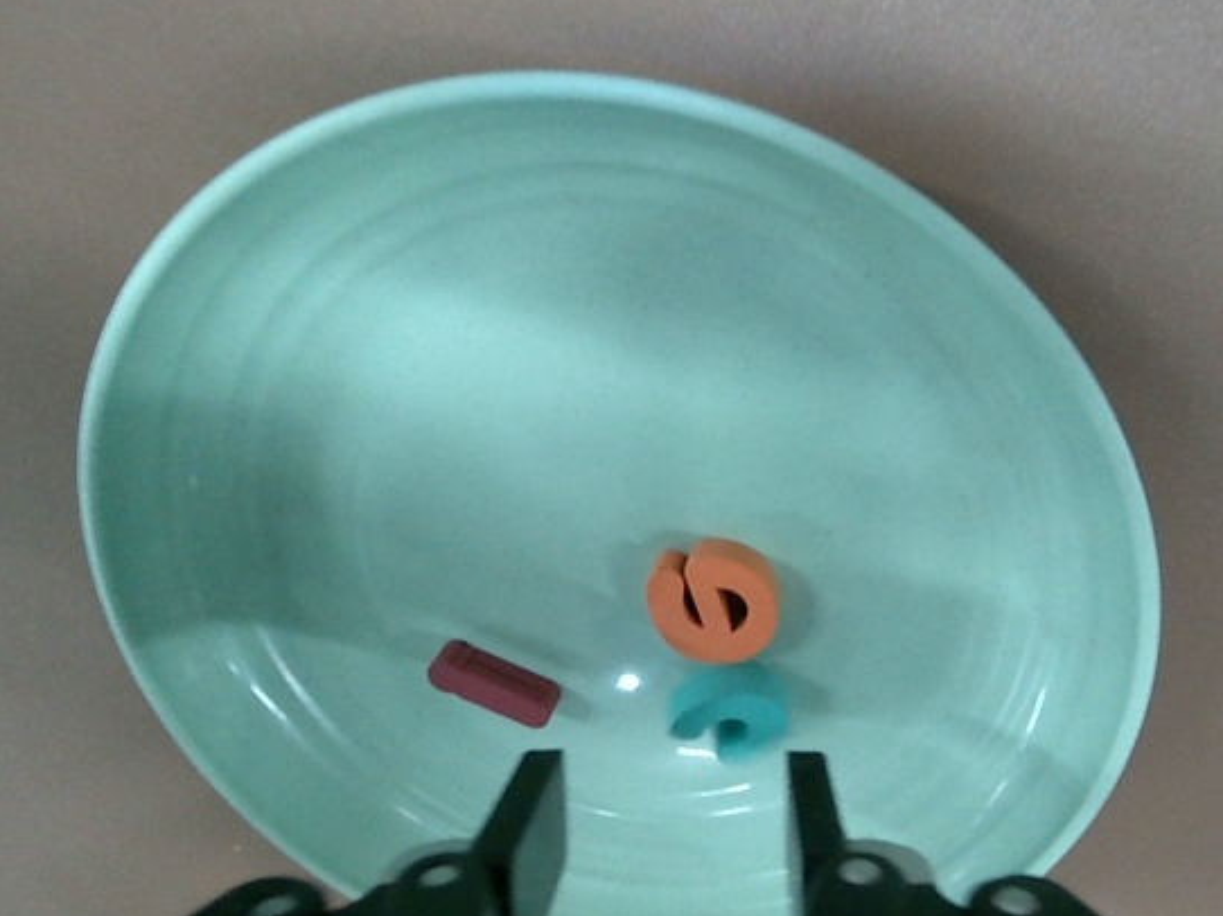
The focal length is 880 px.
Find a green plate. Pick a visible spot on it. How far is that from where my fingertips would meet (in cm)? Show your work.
Where the fingertips would meet: at (671, 798), depth ≈ 16.4 cm
Green plate: at (565, 323), depth ≈ 16.0 cm
Ahead = object depth - fingertip depth = 16.0 - 16.4 = -0.4 cm
Right of the fingertips ≈ -1.9 cm
Down from the fingertips ≈ -8.9 cm
Distance = sqrt(ahead^2 + right^2 + down^2) = sqrt((-0.4)^2 + (-1.9)^2 + (-8.9)^2) = 9.1 cm
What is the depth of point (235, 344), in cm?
16.0
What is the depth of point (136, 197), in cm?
16.3
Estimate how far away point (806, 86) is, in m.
0.141
